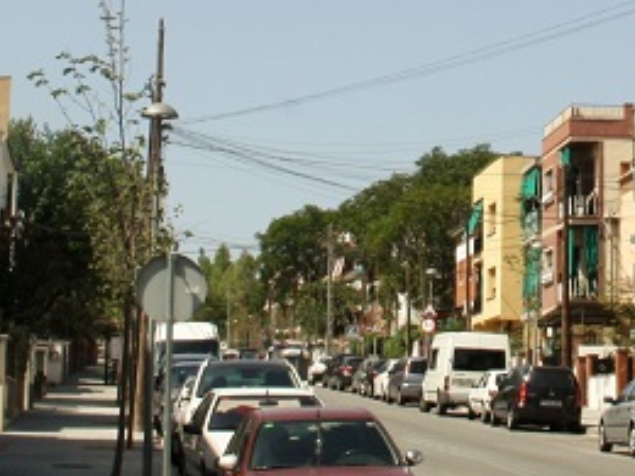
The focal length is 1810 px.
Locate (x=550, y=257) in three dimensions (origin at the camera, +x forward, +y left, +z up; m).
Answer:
(71.72, -9.30, -0.79)

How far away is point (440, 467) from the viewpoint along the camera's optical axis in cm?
3002

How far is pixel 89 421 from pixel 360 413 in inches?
1154

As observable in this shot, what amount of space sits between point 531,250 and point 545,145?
470 cm

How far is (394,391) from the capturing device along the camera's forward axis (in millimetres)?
66211

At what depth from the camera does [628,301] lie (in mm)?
57097

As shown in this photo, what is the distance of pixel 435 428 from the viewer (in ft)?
148

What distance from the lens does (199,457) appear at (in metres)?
23.6

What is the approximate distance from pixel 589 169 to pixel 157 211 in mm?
45020

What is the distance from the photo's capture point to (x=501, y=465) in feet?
101

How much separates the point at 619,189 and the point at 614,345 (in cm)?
1075

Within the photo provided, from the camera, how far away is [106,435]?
1552 inches

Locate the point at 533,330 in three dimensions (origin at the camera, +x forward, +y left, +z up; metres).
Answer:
(74.87, -8.99, -3.88)

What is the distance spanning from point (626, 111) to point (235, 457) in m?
55.7

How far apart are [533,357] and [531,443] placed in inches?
1359

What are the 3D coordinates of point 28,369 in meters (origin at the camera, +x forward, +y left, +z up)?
(54.51, 8.40, -3.87)

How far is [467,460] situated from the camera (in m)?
32.0

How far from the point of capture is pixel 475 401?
51.6 meters
